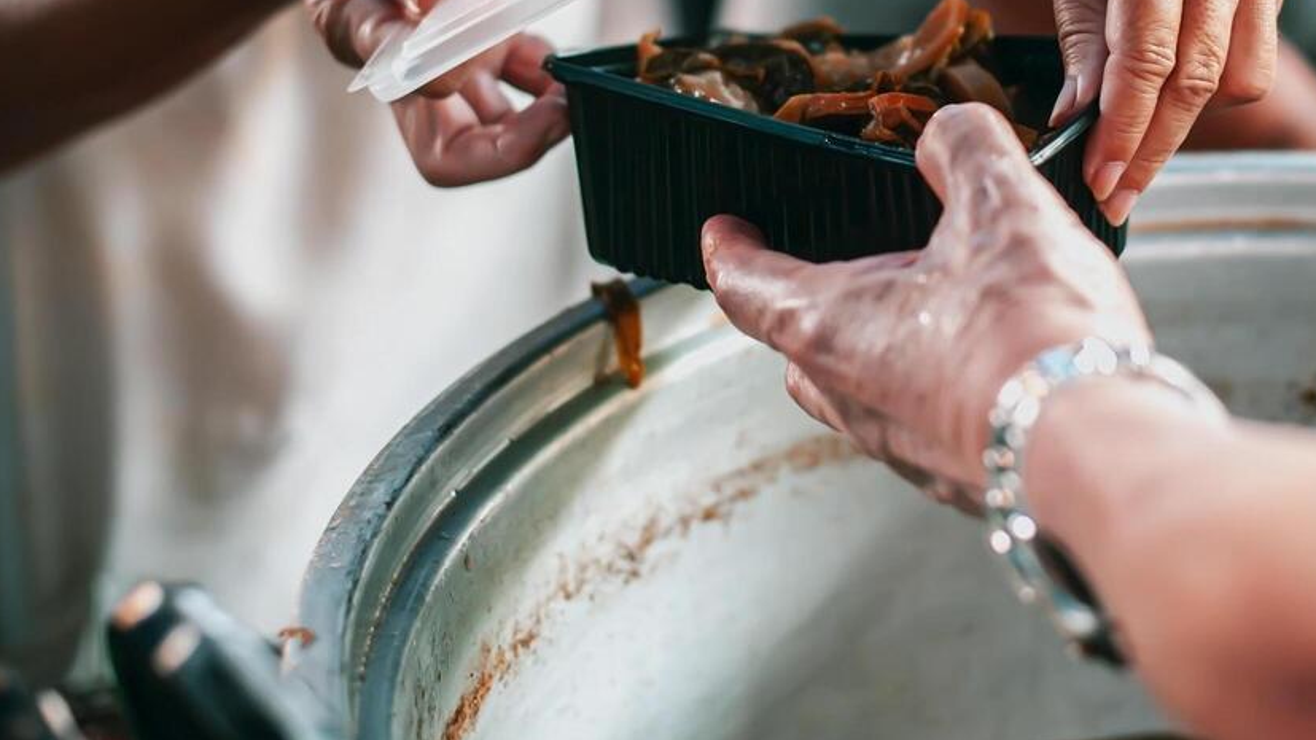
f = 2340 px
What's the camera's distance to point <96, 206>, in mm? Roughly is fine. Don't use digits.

nine hundred seventy millimetres

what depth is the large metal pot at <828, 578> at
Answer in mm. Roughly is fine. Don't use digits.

eight hundred eight millimetres

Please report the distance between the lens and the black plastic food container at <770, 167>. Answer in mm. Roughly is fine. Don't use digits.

six hundred sixty-two millimetres

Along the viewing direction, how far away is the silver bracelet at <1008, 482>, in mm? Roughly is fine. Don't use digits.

five hundred twenty millimetres

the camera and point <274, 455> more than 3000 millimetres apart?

no

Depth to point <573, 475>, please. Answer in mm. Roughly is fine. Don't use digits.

seven hundred millimetres

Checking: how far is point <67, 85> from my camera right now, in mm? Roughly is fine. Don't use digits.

eight hundred forty-one millimetres

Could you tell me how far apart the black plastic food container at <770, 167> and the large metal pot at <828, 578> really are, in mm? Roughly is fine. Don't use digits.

two hundred eight millimetres

